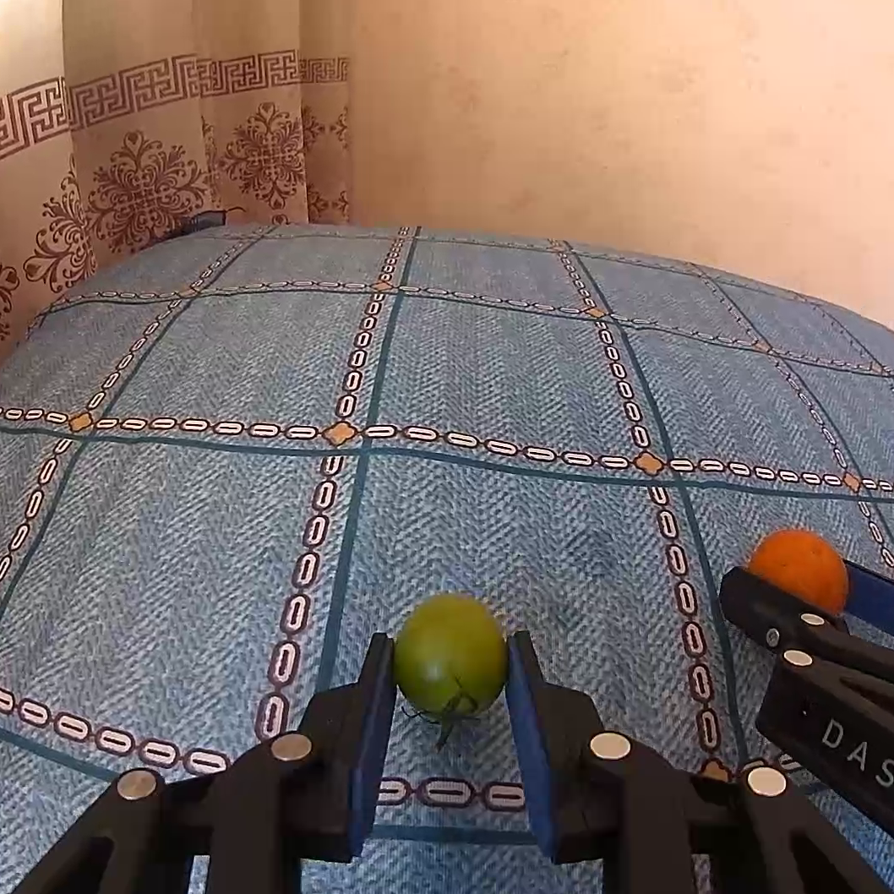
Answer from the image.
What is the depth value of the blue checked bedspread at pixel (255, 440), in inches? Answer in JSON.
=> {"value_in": 7.7}
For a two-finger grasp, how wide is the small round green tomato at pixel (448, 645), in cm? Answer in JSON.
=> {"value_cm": 2.5}
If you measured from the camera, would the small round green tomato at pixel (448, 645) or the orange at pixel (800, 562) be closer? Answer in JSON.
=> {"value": "small round green tomato"}
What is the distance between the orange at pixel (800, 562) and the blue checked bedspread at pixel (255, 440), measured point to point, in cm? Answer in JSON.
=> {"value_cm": 20.5}
